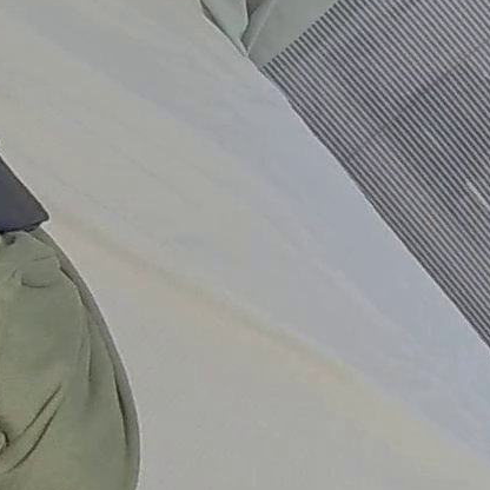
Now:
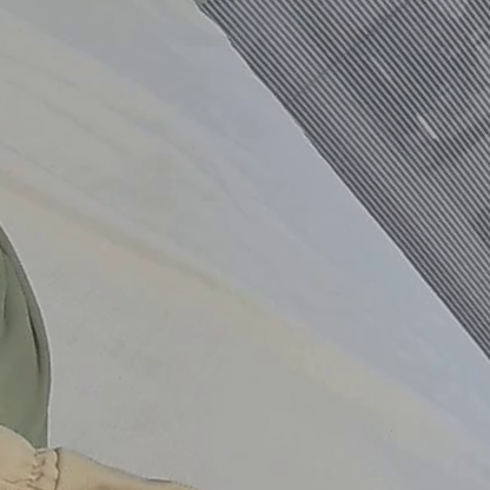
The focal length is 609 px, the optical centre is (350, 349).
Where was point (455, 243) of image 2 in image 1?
out of view
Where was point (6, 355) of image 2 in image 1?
[91, 423]
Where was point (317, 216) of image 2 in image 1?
[384, 279]
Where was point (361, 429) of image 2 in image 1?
out of view
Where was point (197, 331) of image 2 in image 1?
[282, 398]
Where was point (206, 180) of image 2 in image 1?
[280, 240]
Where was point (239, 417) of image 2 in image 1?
out of view
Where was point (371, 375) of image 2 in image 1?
[450, 445]
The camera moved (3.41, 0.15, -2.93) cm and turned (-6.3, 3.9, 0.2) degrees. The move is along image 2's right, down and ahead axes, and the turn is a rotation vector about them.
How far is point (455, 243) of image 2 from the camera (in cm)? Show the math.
Match in image 1: out of view, so can't triangulate
Depth by eye ≈ 129.1 cm
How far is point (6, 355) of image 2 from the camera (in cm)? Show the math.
Match in image 1: (91, 423)
Lens distortion: too large to triangulate
Depth by eye ≈ 21.1 cm
